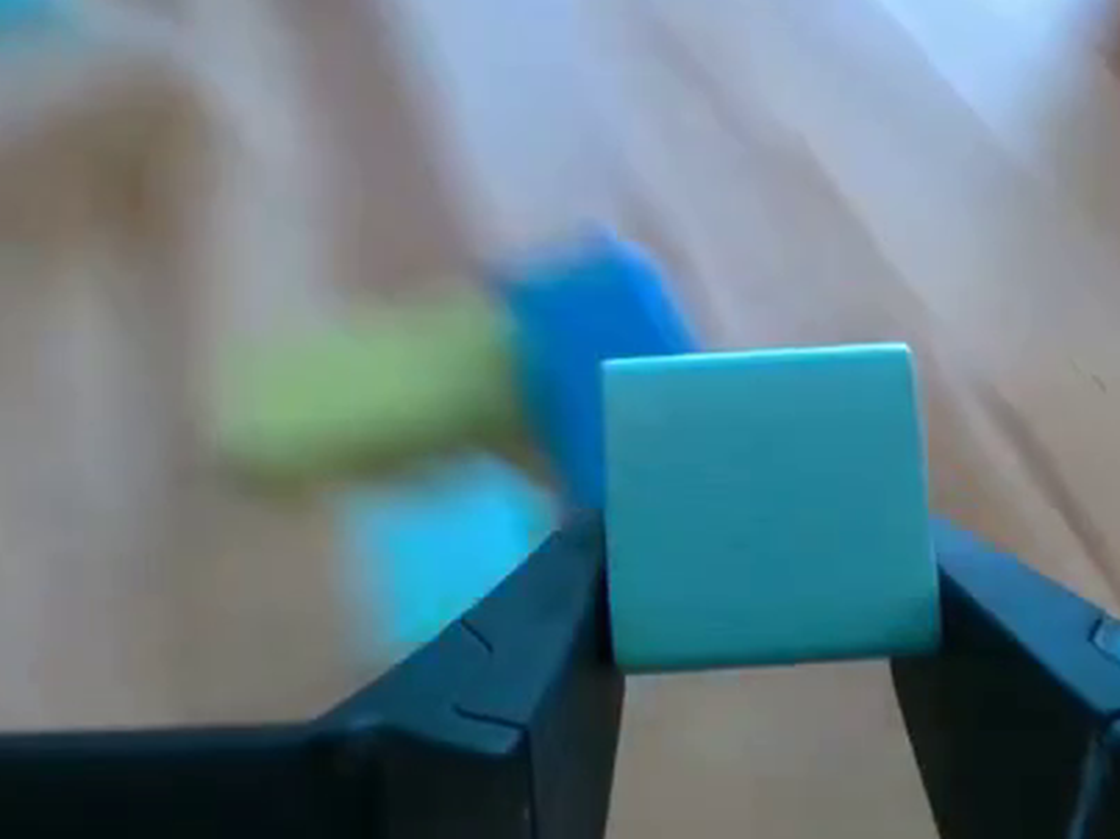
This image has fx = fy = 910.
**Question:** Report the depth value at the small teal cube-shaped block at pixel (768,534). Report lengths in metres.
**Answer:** 0.083 meters

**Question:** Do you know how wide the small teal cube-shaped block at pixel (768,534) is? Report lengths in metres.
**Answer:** 0.029 meters

